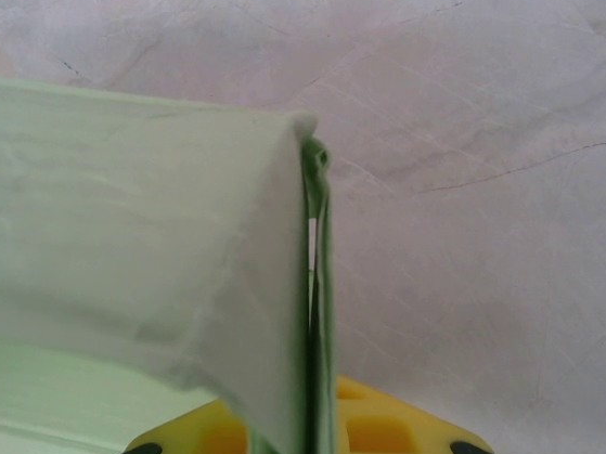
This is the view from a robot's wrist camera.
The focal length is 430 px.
Question: Given 20 cm, is the surface at (572, 417) nearer the camera than that? True or false?
Answer: true

Question: Find the depth of the surface at (538, 362).
Answer: 13.3 cm

Question: For the surface at (116, 31) and the surface at (490, 46), whose distance to the camera is larger?
Answer: the surface at (116, 31)

Question: Checking: how far is the surface at (572, 193) from my camera right now?
Answer: 14.1 cm

Question: Compute the depth of the surface at (327, 115) in camera coordinates.
Answer: 18.2 cm

Question: Would the surface at (0, 68) be more than 40 cm from the camera in this shot? True or false?
Answer: false

Question: How far is the surface at (572, 193) away from the surface at (490, 46)?
Answer: 6.4 cm

